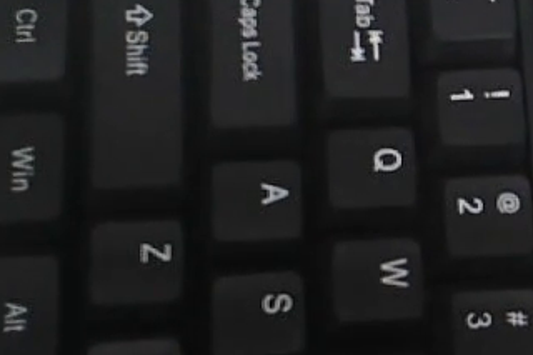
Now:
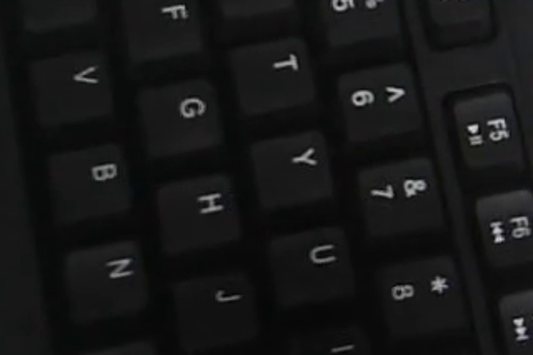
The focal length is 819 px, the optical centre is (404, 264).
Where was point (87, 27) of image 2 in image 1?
out of view
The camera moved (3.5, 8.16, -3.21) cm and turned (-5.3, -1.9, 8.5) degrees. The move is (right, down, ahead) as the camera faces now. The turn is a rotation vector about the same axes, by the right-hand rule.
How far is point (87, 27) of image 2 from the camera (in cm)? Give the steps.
Match in image 1: out of view, so can't triangulate
Depth by eye ~ 15.7 cm
